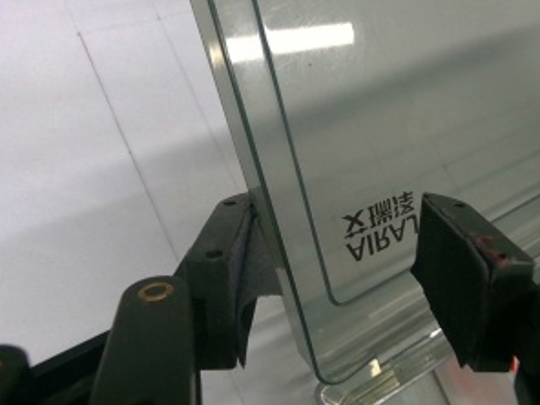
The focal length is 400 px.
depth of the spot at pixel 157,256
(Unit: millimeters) About 141 mm.
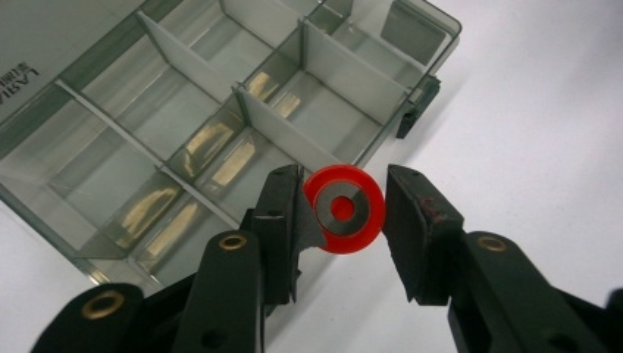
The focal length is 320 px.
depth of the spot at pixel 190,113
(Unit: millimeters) About 183 mm.
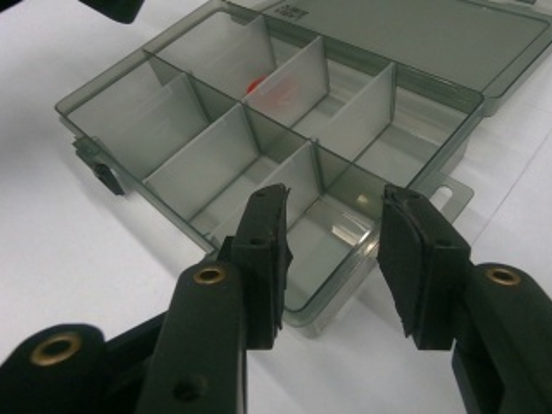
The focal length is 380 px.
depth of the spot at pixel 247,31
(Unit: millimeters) About 230 mm.
